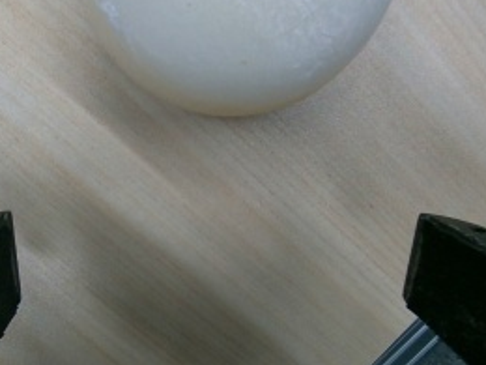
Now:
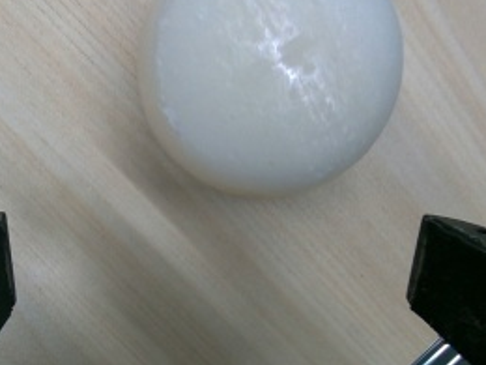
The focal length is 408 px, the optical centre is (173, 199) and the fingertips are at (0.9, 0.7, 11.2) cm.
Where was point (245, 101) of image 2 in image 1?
out of view
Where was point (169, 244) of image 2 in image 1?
[144, 184]
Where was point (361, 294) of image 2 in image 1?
[371, 227]
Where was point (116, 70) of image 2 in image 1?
out of view
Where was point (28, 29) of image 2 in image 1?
out of view
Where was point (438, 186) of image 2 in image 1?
[460, 94]
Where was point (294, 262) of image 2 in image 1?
[291, 196]
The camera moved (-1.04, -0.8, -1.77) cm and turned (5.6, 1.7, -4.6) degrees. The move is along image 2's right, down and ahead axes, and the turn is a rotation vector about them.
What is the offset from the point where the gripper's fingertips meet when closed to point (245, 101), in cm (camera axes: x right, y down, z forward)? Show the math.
Match in image 1: out of view, so can't triangulate
Depth ≈ 9.1 cm
Right of the camera = (x − centre x) × depth / focal length = (245 − 173) × 9.1 / 408 = 1.6 cm
Down from the camera = (y − centre y) × depth / focal length = (101 − 199) × 9.1 / 408 = -2.2 cm
Offset = (right, down, depth) − fingertips = (1.6, -2.2, 9.1) − (0.9, 0.7, 11.2) = (0.7, -2.9, -2.1) cm
Would the fingertips close on that exact spot? no
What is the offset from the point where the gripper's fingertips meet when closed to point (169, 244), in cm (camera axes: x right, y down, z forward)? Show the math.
Match in image 1: (144, 184)
Lens distortion: small
Without the rotation = (144, 184) rotated by (-5.6, -1.7, 4.6) degrees = (131, 221)
Parallax in x = 131 − 169 = -38 px
Pixels from centre = 131 − 173 = -42 px
Depth = (focal length × move right − pixels from centre × move ahead) / parallax = (408 × (-1.04) − (-42) × (-1.77)) / (-38) = (-424.32 − 74.34) / (-38) = -498.66 / (-38) = 13.1 cm
Right of the camera = (x − centre x) × depth / focal length = (169 − 173) × 13.1 / 408 = -0.1 cm
Down from the camera = (y − centre y) × depth / focal length = (244 − 199) × 13.1 / 408 = 1.4 cm
Offset = (right, down, depth) − fingertips = (-0.1, 1.4, 13.1) − (0.9, 0.7, 11.2) = (-1.0, 0.7, 1.9) cm
Would the fingertips close on that exact spot? no
